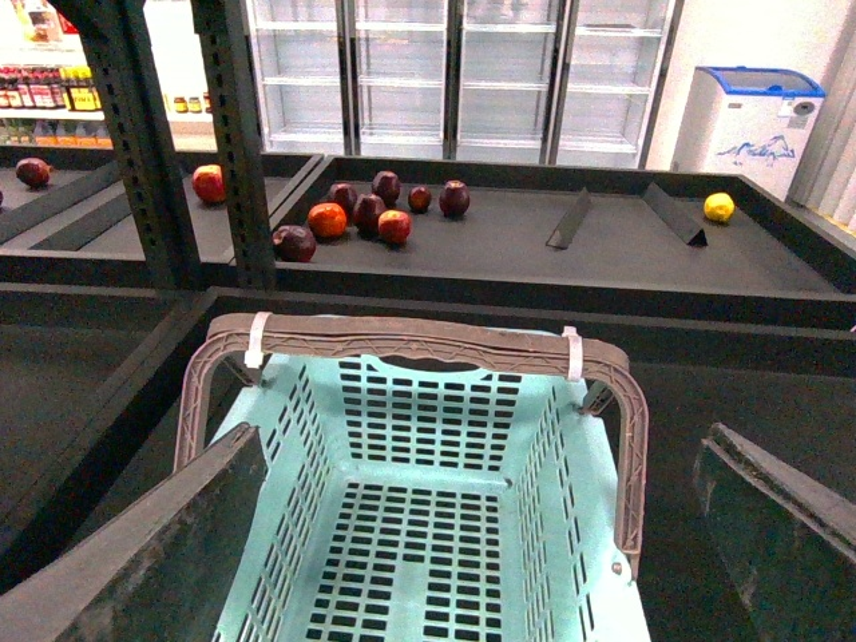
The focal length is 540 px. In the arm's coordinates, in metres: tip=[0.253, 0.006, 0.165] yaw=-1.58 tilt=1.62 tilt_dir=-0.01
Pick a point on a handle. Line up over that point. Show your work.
Handle: pixel (500, 351)
Spot straight below the gripper: below the picture
Error right in the picture ≈ 0.038 m
Error up in the picture ≈ 0.202 m
Picture right, in the arm's axes = (cos(yaw), sin(yaw)) = (cos(-1.58), sin(-1.58)) = (-0.009, -1.000)
Picture up, in the arm's axes = (-sin(yaw), cos(yaw)) = (1.000, -0.009)
Move = error right × picture right + error up × picture up = 0.038 × (-0.009, -1.000) + 0.202 × (1.000, -0.009) = (0.202, -0.040) m
Goal = tip + move = (0.253, 0.006) + (0.202, -0.040) = (0.455, -0.034) m
Length of the move = √(0.202² + (-0.040)²) = 0.206 m
Lined up already (within 0.02 m)? 0.206 ≥ 0.02, so no
